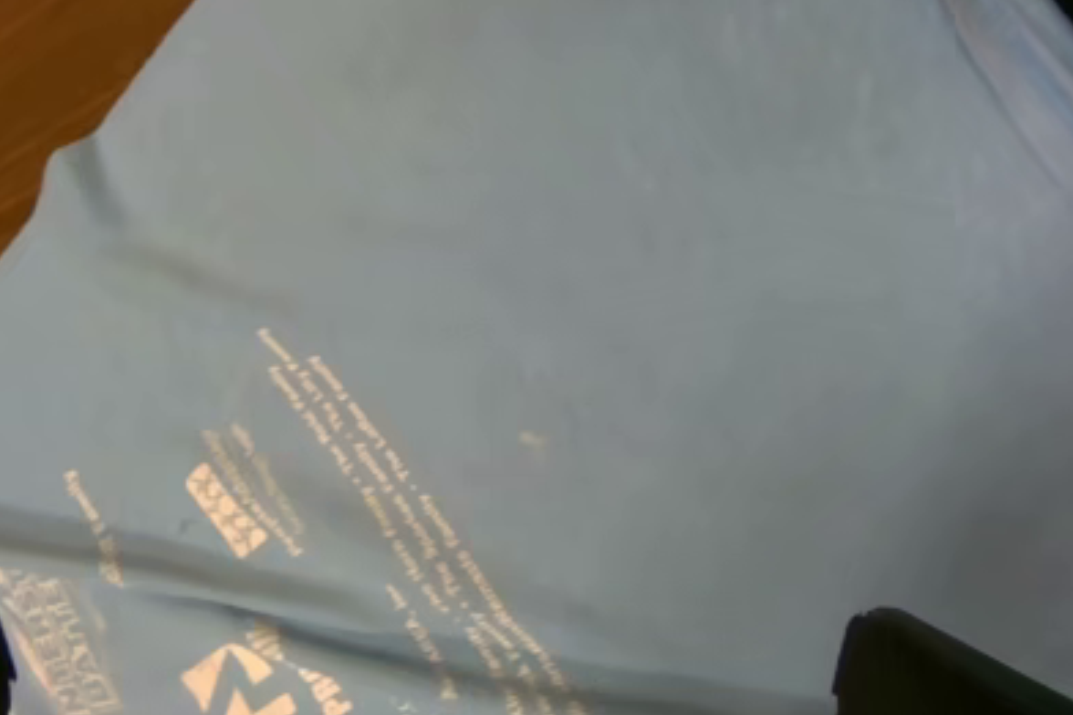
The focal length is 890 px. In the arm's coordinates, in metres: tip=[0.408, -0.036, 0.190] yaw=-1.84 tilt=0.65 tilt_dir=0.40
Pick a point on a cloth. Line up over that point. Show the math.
Cloth: at (628, 299)
Spot straight below the gripper: (698, 478)
Error right in the picture: about -0.021 m
Error up in the picture: about 0.057 m
Picture right, in the arm's axes = (cos(yaw), sin(yaw)) = (cos(-1.84), sin(-1.84)) = (-0.266, -0.964)
Picture up, in the arm's axes = (-sin(yaw), cos(yaw)) = (0.964, -0.266)
Move = error right * picture right + error up * picture up = -0.021 * (-0.266, -0.964) + 0.057 * (0.964, -0.266) = (0.061, 0.005) m
New position = tip + move = (0.408, -0.036) + (0.061, 0.005) = (0.469, -0.031) m
Distance to move = sqrt(0.061^2 + 0.005^2) = 0.061 m
Lined up already (within 0.02 m)? 0.061 >= 0.02, so no
